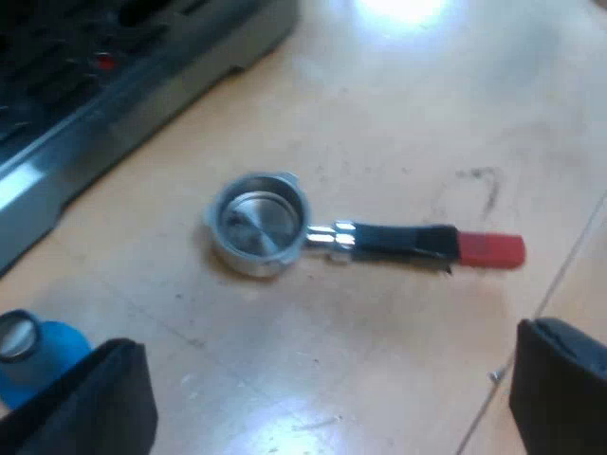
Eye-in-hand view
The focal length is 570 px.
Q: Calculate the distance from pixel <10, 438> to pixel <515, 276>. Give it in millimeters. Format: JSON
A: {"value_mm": 372}
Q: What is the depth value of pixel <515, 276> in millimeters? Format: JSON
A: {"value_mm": 404}
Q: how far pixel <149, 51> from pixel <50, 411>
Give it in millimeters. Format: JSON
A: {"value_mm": 310}
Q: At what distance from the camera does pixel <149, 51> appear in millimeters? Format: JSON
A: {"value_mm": 355}
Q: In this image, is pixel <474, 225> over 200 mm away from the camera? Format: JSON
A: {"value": true}
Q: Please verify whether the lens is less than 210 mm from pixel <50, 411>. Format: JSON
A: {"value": true}
